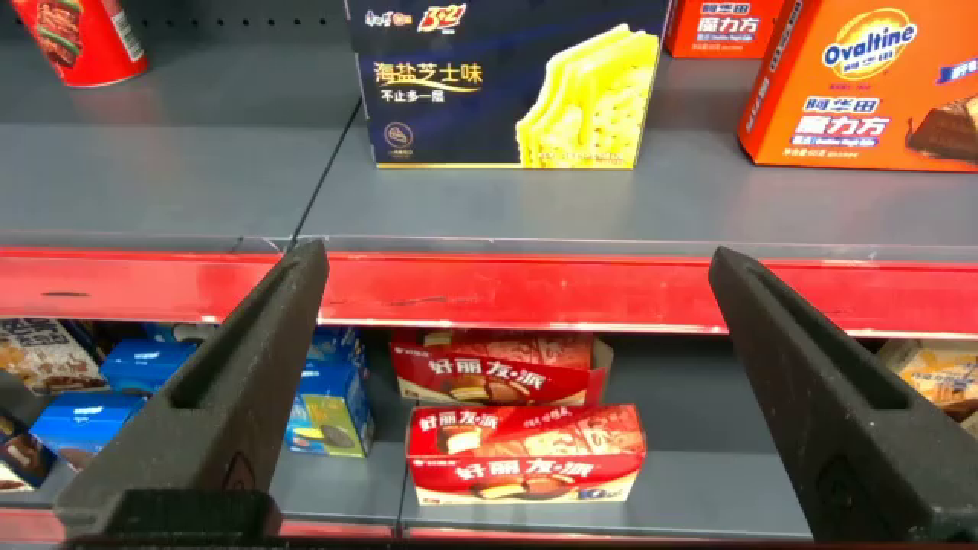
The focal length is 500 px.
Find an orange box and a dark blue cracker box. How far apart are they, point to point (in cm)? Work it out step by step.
Orange box: at (871, 77), depth ≈ 27.6 cm
Dark blue cracker box: at (514, 77), depth ≈ 28.2 cm
Offset across the image ≈ 19.8 cm
Depth offset = 28.2 - 27.6 = 0.6 cm
Distance = sqrt(offset across the image^2 + depth offset^2) = sqrt(19.8^2 + 0.6^2) = 19.8 cm
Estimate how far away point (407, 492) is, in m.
0.581
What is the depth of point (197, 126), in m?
0.372
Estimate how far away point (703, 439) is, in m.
0.626
